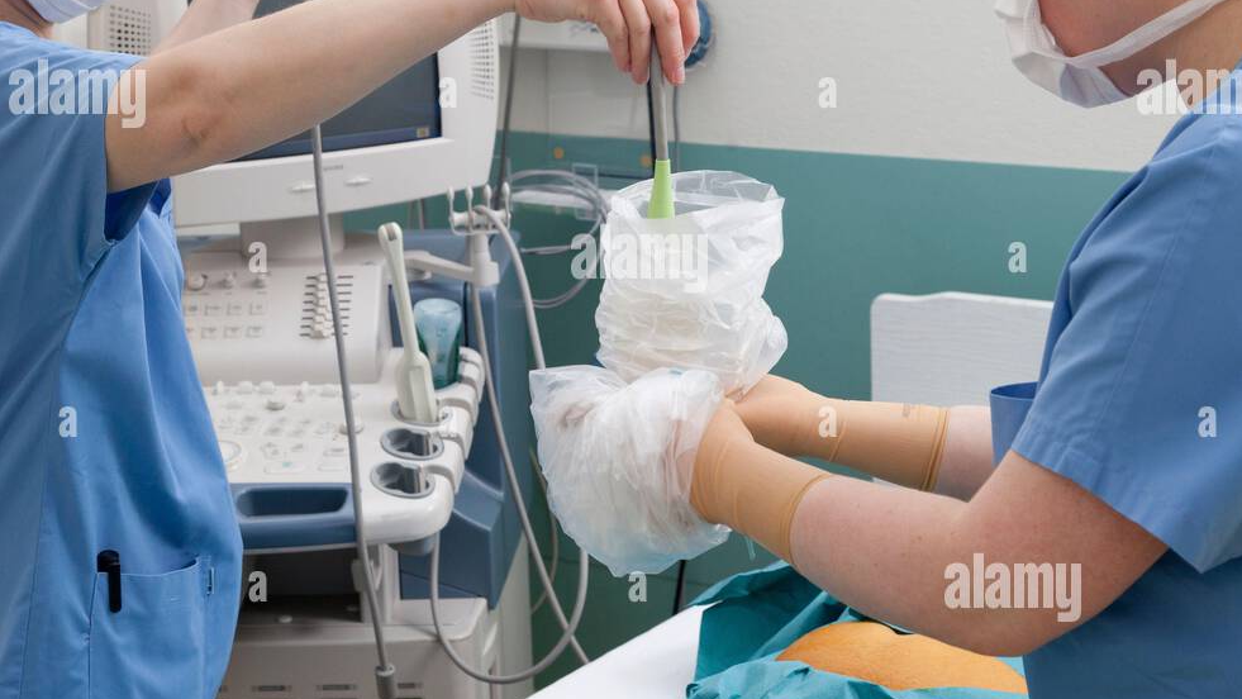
Question: how far away is the white surgical mask at column 1089, row 65 from the sterile plastic bag at column 693, row 280
(Unit: feet) Reply in plain English.
Answer: Just about 1.0ft.

Question: Find the distance between the blue scrub top at column 29, row 434 and the camera. (Unit: feet) Reply in plain English.
Answer: The camera is 5.4ft from the blue scrub top at column 29, row 434.

Question: Where along the depth axis is the point at column 327, row 669, counting from the camera? (Unit: feet) Reply in plain English.
Answer: Looks like 7.4ft.

Question: Distance from camera to the white surgical mask at column 1089, row 65: does it exceed 7ft? Write 1 for yes and 0 for no.
Answer: 0

Question: What's the distance to the sterile plastic bag at column 693, row 280 from the camera position? (Unit: feet) Reply in plain English.
Answer: About 5.4ft from the camera.

